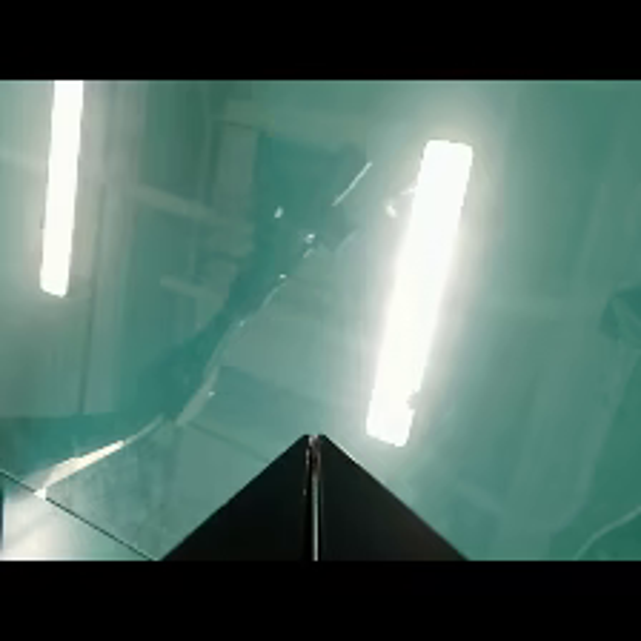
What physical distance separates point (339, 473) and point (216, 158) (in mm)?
340

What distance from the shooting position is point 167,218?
1.535 ft

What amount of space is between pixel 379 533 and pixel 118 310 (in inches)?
16.68

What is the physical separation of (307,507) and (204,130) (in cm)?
36.6

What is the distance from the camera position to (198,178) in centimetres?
44.8

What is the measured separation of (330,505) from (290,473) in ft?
0.04

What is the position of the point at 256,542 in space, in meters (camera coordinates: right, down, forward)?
(-0.004, 0.031, 0.109)

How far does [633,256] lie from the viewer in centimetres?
33.5

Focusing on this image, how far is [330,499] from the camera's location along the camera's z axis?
139 millimetres

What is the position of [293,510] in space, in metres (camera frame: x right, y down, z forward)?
(0.003, 0.029, 0.122)

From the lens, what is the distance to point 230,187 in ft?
1.44

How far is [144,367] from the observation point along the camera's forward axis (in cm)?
50.8

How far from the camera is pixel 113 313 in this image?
0.51 metres

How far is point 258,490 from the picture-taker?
0.432 feet

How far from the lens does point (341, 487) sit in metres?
0.14

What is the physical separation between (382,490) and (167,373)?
0.38m

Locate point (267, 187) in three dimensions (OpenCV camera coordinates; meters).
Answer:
(-0.007, -0.109, 0.425)

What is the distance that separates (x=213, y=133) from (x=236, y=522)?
0.37 meters
